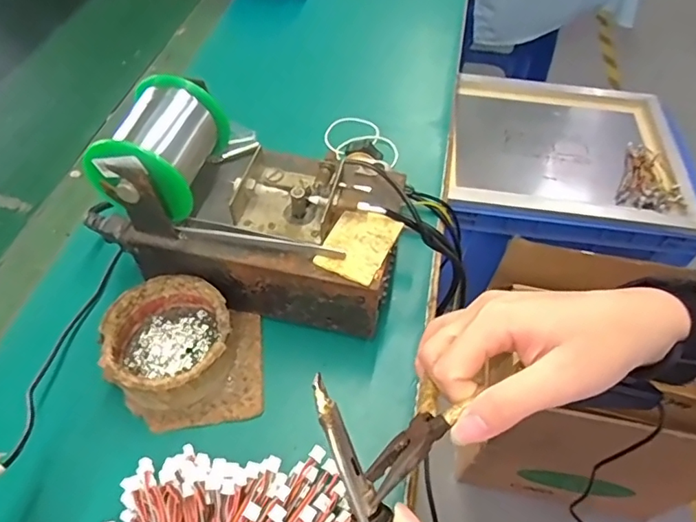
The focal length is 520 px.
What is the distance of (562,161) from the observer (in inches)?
43.57

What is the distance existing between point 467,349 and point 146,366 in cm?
22.3

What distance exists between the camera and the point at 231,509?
0.958ft

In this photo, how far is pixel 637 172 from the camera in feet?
3.535

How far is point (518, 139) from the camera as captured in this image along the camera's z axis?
45.29 inches

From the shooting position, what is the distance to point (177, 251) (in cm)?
35.1

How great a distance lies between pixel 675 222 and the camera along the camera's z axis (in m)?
0.990

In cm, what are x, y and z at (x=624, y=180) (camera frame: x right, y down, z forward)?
(57.0, -16.7, 107.1)

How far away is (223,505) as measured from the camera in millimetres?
293

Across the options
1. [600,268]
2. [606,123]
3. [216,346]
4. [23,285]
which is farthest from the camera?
[606,123]

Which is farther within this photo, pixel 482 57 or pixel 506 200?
pixel 482 57

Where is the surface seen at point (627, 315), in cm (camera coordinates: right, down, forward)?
(13.6, 2.7, 25.2)

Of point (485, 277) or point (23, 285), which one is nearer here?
point (23, 285)

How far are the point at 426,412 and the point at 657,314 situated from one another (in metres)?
0.127

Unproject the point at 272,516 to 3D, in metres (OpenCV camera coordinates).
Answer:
(-0.043, 0.144, 0.293)

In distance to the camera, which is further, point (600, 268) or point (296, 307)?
point (600, 268)

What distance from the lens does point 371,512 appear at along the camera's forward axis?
0.216 meters

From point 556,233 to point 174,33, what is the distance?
2.497 ft

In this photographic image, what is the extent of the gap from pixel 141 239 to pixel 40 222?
0.161 meters

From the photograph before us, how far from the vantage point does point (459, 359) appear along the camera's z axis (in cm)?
25.7

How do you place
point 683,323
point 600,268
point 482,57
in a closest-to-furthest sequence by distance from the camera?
point 683,323 < point 600,268 < point 482,57

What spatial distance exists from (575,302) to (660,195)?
919mm

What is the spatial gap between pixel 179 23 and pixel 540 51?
114.7 cm
